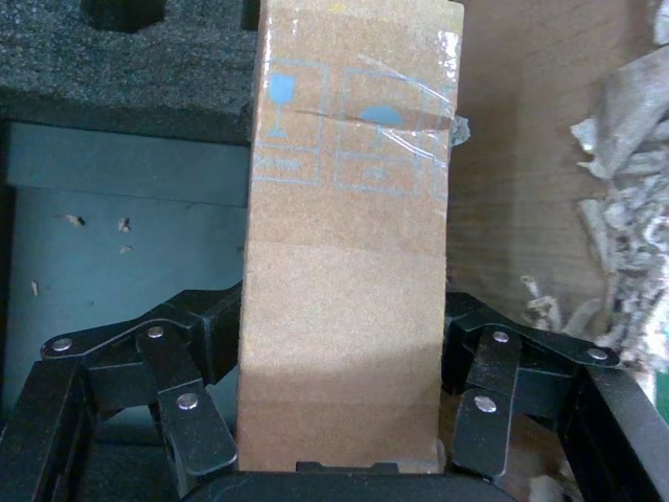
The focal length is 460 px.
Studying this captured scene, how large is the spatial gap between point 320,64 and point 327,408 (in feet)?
0.282

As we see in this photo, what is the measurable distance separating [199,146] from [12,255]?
0.549 feet

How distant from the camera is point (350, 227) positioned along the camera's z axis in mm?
116

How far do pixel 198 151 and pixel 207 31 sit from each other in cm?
10.1

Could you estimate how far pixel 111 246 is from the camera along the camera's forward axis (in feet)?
1.088

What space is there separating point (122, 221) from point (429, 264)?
0.921 ft

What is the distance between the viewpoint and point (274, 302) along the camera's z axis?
0.367ft

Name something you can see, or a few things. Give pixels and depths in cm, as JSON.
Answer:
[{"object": "black foam", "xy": [49, 64], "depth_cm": 21.8}, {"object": "box", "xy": [344, 240], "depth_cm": 11.5}]

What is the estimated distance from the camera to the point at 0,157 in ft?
0.980

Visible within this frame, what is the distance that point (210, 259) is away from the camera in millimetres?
344

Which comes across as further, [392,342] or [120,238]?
[120,238]

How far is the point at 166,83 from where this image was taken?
22.8 centimetres

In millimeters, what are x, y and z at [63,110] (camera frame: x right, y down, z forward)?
(-159, -83, 255)

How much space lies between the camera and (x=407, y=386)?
11.8cm

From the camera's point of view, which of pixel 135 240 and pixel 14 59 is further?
pixel 135 240

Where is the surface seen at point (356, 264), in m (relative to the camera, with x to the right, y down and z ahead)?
(0.005, 0.003, 0.116)

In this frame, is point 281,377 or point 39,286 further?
point 39,286

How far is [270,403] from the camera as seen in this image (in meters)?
0.111
